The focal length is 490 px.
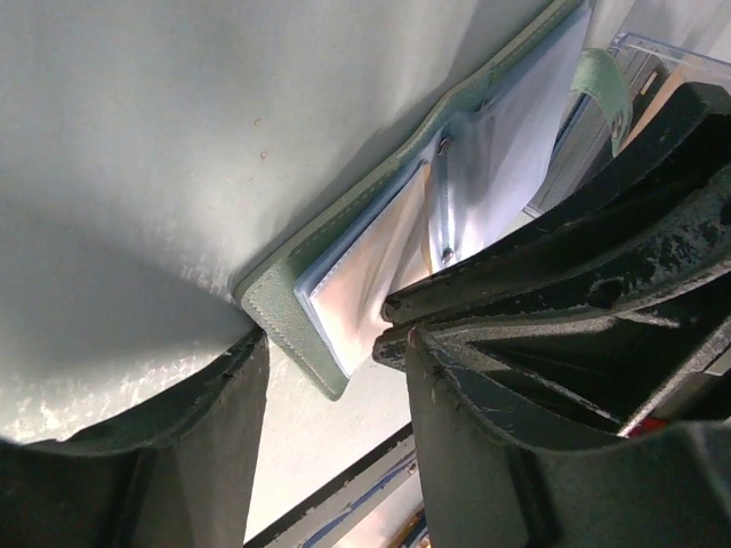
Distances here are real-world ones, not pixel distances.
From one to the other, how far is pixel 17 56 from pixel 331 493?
1.077 ft

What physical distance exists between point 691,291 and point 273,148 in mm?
105

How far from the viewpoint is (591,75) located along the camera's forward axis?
218 millimetres

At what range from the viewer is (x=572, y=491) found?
50mm

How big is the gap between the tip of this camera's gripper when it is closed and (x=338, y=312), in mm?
16

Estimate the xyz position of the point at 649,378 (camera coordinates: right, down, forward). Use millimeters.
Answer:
(78, 29, 139)

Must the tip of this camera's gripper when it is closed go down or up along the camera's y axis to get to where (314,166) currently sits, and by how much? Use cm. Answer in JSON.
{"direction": "up", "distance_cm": 4.7}

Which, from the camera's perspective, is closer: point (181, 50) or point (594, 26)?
point (181, 50)

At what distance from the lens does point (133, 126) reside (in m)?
0.081

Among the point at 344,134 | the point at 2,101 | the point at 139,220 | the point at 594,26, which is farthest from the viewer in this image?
the point at 594,26

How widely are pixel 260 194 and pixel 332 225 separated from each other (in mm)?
29

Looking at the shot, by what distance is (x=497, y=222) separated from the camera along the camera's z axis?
22.1cm

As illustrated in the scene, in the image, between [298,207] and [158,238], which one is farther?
[298,207]

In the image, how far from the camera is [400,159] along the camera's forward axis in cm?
14.7

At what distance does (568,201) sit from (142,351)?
13.1 cm

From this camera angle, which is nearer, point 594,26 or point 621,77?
point 594,26

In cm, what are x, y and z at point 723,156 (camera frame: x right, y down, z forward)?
(9.4, -3.1, 13.3)

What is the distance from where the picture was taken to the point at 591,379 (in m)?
0.155

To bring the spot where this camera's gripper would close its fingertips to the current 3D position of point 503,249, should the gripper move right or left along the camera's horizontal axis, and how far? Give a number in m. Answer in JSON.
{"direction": "right", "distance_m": 0.055}

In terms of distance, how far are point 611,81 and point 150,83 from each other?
21.7cm

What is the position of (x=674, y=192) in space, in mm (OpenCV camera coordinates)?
(83, -22, 137)

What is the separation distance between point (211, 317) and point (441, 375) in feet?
0.204

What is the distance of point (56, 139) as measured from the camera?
2.88 inches

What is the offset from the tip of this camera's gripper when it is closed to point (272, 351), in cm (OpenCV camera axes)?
(-2.1, 0.6, 1.3)

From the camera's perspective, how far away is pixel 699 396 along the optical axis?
0.466 ft

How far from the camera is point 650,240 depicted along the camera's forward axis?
0.123m

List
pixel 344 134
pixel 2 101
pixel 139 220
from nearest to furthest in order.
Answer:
pixel 2 101, pixel 139 220, pixel 344 134
